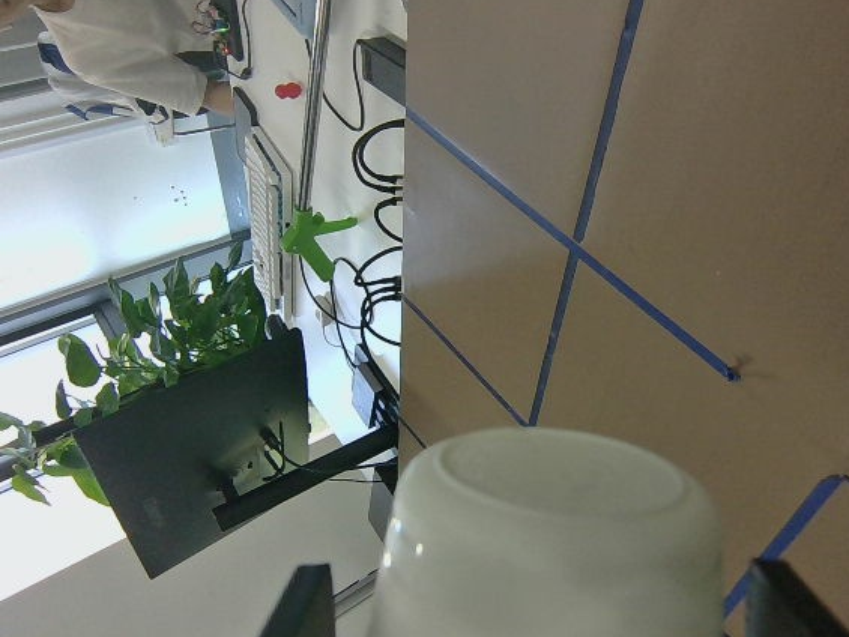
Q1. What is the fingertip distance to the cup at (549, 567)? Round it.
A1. roughly 4 centimetres

